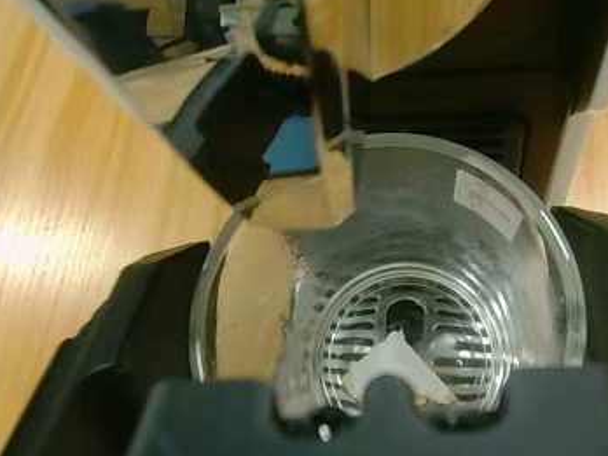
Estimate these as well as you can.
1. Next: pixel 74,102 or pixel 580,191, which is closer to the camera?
pixel 580,191
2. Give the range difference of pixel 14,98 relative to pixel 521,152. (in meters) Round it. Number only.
0.22
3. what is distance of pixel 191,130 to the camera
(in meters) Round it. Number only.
0.06
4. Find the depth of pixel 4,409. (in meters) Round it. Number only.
0.25
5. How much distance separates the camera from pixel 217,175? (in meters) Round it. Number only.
0.07
